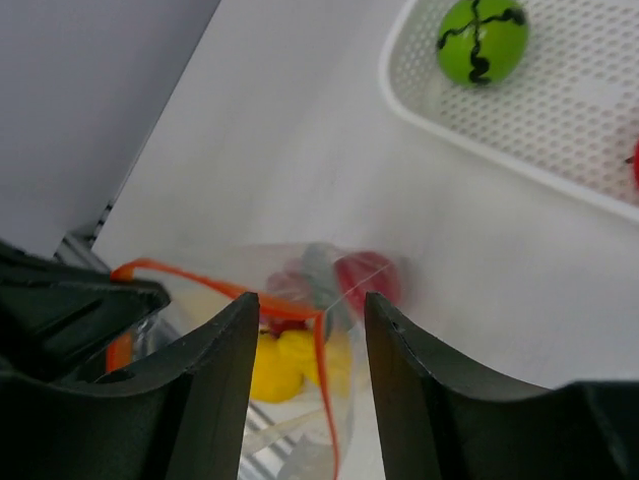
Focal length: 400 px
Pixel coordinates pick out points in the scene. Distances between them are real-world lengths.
Please estimate how far the spot at (385, 26) lies from the spot at (572, 300). Tell me briefly.

Looks like 37.6 cm.

Please estimate how far the spot at (83, 313) lies from the spot at (576, 109). Tell me briefly.

Looks like 43.6 cm.

Please estimate how far the spot at (469, 109) lies from the spot at (574, 164). Tell me briefly.

Looks like 11.7 cm.

